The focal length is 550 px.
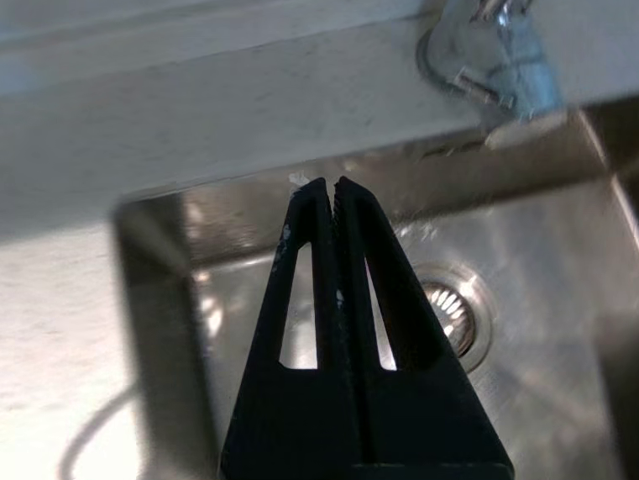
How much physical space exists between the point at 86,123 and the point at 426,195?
29.9 cm

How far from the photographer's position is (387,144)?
38.4 cm

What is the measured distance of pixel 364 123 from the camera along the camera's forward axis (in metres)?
0.382

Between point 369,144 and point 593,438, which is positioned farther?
point 593,438

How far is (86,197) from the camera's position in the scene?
1.134ft

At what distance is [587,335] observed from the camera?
1.888ft

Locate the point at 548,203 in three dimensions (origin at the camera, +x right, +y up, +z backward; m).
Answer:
(0.246, 0.040, -0.607)

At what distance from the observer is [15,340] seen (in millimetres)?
316

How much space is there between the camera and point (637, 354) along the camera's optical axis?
22.51 inches

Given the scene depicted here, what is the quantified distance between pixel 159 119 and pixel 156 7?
73mm

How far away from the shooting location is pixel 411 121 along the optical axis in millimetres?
385

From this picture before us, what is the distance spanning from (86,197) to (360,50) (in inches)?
8.50

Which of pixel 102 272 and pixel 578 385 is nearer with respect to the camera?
pixel 102 272

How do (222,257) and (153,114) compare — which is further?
(222,257)

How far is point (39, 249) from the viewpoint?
1.087 feet

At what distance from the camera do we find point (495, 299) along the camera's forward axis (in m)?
0.581

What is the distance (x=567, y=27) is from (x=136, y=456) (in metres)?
0.428

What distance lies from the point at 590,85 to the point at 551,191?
0.198 m

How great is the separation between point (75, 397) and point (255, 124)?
0.207 metres

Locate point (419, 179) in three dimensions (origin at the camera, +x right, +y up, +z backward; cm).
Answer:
(8.2, 5.1, -46.3)

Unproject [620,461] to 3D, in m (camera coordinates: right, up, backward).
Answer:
(0.286, -0.211, -0.544)
